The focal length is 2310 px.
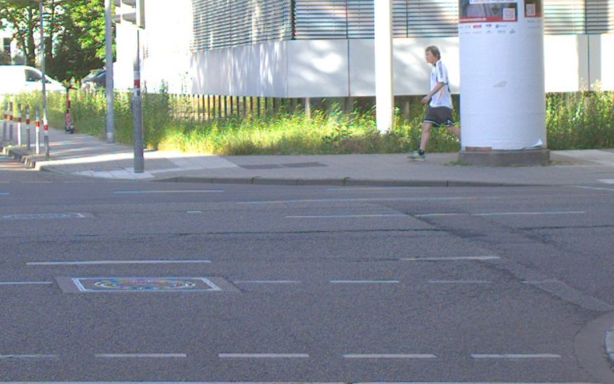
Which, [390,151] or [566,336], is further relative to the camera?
[390,151]

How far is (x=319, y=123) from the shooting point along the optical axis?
4131 cm

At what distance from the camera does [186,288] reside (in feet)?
54.7

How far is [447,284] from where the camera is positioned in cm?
1698

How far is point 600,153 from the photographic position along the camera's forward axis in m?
38.7

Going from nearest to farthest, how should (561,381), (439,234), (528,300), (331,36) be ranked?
(561,381) → (528,300) → (439,234) → (331,36)

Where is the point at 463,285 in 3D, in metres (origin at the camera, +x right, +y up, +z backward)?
(1.14, -0.68, -16.97)

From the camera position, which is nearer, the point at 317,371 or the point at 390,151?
the point at 317,371

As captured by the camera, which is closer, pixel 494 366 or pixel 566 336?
pixel 494 366

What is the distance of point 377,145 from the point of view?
40.4 metres

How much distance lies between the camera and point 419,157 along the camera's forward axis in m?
38.5

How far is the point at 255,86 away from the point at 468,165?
65.2ft

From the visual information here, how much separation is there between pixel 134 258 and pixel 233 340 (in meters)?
5.37

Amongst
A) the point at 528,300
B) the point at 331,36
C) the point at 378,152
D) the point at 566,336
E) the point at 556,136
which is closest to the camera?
the point at 566,336

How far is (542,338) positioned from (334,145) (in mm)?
27041

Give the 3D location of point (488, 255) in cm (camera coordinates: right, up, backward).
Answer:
(150, -52, -1927)

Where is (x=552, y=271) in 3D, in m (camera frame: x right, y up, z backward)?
(1.90, -0.61, -18.04)

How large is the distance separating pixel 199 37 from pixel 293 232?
47178 mm

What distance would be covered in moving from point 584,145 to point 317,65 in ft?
27.5

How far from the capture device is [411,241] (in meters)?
20.5

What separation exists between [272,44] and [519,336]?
3836 cm

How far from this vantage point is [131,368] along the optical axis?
12277mm

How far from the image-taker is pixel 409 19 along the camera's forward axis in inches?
1702
